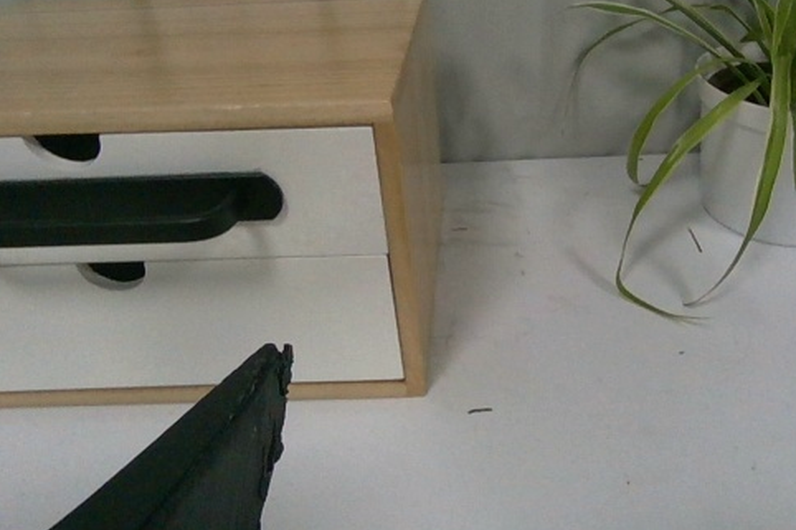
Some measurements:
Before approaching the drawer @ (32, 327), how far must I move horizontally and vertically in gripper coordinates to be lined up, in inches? To center the drawer @ (32, 327) on the tool axis, the gripper moves 11.1 inches to the left and 7.9 inches down.
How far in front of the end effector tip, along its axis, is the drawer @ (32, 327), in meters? 0.231 meters.
